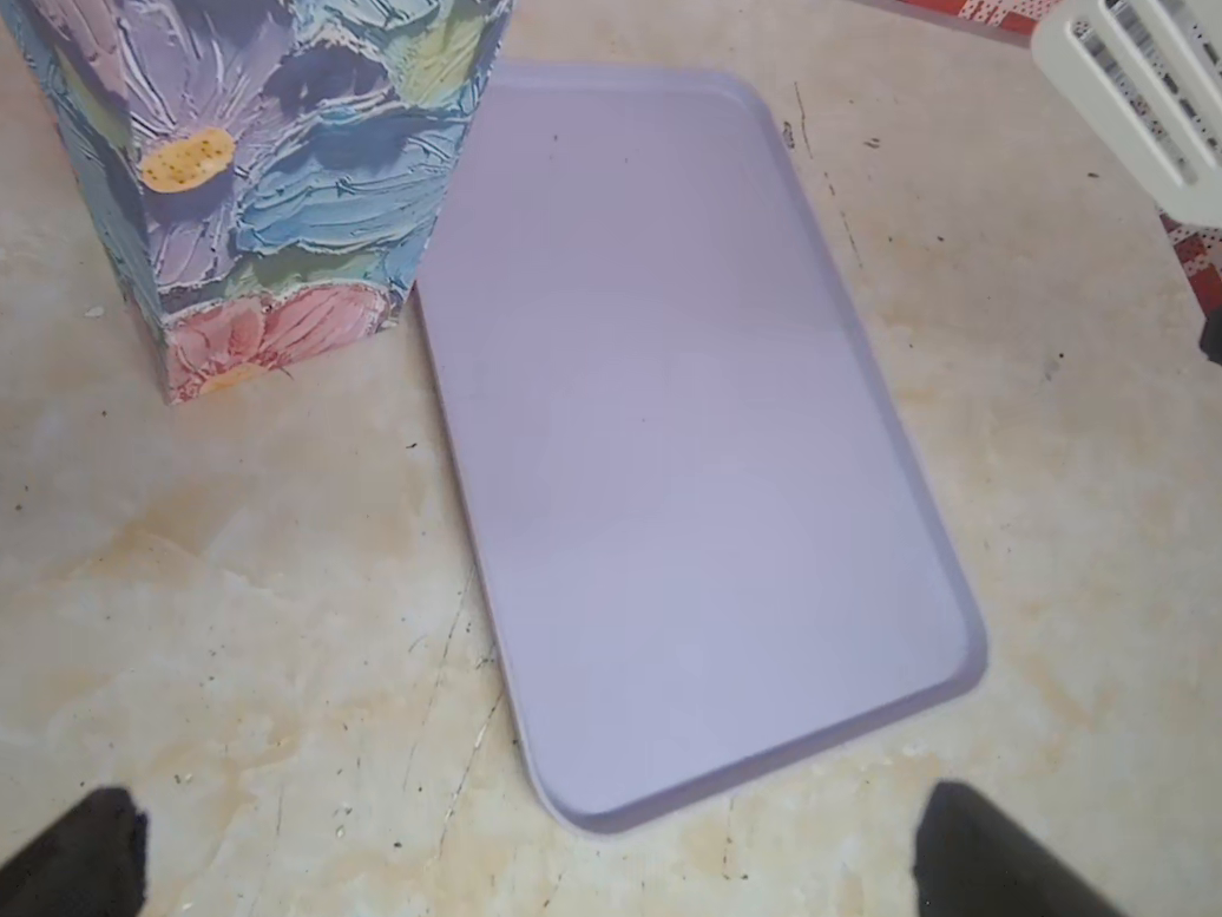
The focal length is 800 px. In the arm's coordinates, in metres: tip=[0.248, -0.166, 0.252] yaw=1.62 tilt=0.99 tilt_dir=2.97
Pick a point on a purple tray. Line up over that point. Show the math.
Purple tray: pixel (720, 574)
Going straight down, the gripper lands at: (313, 840)
Offset right in the picture ≈ 0.183 m
Offset up in the picture ≈ 0.107 m
Picture right, in the arm's axes = (cos(yaw), sin(yaw)) = (cos(1.62), sin(1.62)) = (-0.049, 0.999)
Picture up, in the arm's axes = (-sin(yaw), cos(yaw)) = (-0.999, -0.049)
Move = offset right * picture right + offset up * picture up = 0.183 * (-0.049, 0.999) + 0.107 * (-0.999, -0.049) = (-0.116, 0.178) m
Goal = tip + move = (0.248, -0.166) + (-0.116, 0.178) = (0.132, 0.012) m
Distance to move = sqrt((-0.116)^2 + 0.178^2) = 0.212 m
Lined up before the move (within 0.02 m)? 0.212 >= 0.02, so no
